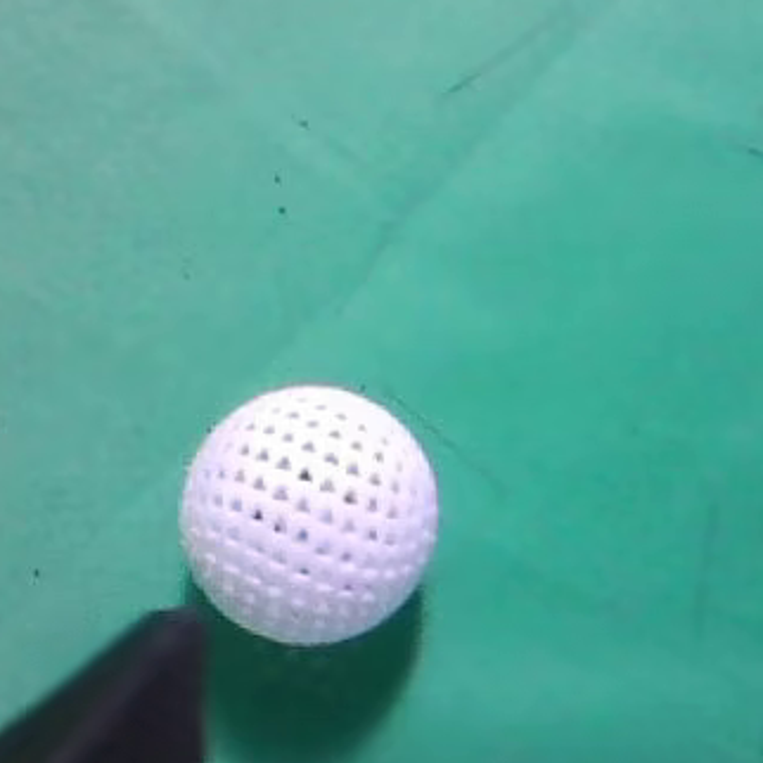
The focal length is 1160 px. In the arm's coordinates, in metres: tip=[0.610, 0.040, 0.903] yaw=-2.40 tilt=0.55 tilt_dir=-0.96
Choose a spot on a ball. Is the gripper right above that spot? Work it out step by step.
Ball: pixel (309, 503)
Spot straight below the gripper: (456, 658)
Offset right in the picture ≈ -0.023 m
Offset up in the picture ≈ 0.024 m
Picture right, in the arm's axes = (cos(yaw), sin(yaw)) = (cos(-2.40), sin(-2.40)) = (-0.737, -0.675)
Picture up, in the arm's axes = (-sin(yaw), cos(yaw)) = (0.675, -0.737)
Move = offset right × picture right + offset up × picture up = -0.023 × (-0.737, -0.675) + 0.024 × (0.675, -0.737) = (0.033, -0.002) m
New position = tip + move = (0.610, 0.040) + (0.033, -0.002) = (0.643, 0.038) m
Distance to move = √(0.033² + (-0.002)²) = 0.033 m
Lined up (within 0.02 m)? 0.033 ≥ 0.02, so no
